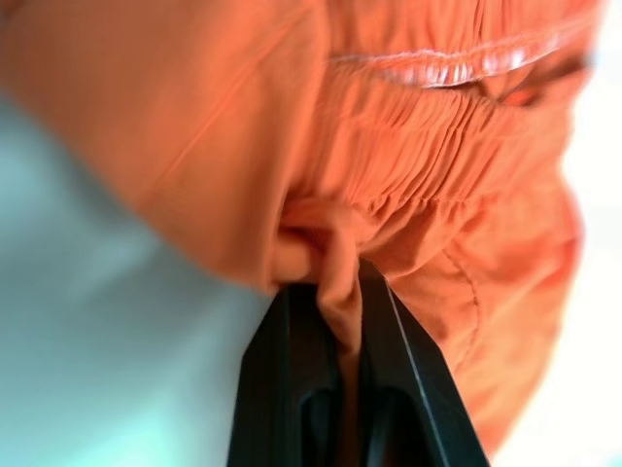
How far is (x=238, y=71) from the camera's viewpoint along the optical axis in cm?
6.1

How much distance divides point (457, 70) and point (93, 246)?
0.325ft

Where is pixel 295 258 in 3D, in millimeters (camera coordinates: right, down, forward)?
(-2, 4, 66)

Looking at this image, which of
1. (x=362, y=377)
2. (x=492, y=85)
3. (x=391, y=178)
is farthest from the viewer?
(x=492, y=85)

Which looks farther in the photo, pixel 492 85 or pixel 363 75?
pixel 492 85

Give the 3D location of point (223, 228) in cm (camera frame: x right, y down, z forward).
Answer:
(-1.4, -0.1, 6.7)

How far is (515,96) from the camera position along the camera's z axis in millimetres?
122

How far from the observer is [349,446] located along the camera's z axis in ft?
0.21

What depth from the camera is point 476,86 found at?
11.1cm

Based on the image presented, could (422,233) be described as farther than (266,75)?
Yes

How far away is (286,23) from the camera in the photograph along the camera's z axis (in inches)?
2.53

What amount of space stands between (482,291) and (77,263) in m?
0.11

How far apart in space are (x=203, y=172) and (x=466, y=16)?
86 millimetres

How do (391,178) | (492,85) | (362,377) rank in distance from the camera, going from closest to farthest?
(362,377) < (391,178) < (492,85)

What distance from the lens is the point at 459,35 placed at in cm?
10.2

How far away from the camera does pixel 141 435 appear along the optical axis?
0.277 feet

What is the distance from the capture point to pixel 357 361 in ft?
0.21

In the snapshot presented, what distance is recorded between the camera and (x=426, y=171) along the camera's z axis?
95 mm

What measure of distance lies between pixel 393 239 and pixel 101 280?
6.6cm

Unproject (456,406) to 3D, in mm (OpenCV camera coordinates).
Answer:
(23, 26, 58)

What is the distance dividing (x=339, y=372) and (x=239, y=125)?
0.143 ft

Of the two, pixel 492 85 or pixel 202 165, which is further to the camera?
pixel 492 85
